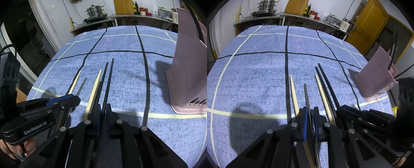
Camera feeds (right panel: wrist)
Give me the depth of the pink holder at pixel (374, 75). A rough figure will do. 16 cm
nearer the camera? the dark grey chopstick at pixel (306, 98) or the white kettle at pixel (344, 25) the dark grey chopstick
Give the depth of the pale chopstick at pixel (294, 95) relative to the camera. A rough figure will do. 13 cm
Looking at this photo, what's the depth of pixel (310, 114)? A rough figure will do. 12 cm
